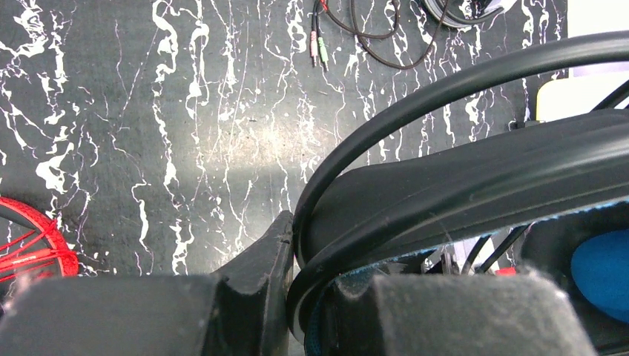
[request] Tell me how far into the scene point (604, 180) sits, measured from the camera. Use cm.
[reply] Around 6 centimeters
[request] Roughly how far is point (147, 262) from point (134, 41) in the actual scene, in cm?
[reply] Around 27 centimeters
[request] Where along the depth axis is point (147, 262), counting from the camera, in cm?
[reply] Around 40 centimeters
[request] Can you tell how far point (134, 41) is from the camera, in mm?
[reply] Around 382 millimeters
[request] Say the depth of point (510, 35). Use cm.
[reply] Around 56 centimeters
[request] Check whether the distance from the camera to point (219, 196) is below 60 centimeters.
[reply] Yes
